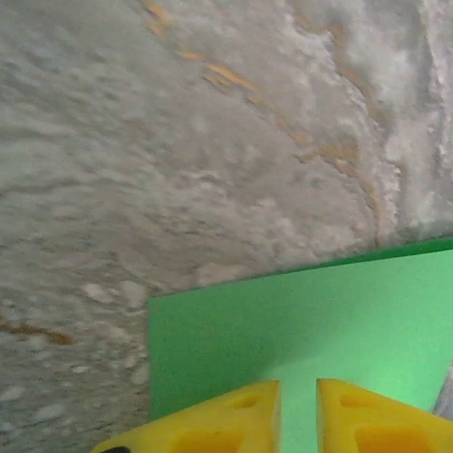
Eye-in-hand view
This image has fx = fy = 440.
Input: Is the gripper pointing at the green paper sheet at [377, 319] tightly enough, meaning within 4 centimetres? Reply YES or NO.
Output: YES
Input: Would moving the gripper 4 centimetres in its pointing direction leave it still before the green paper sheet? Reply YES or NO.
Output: NO
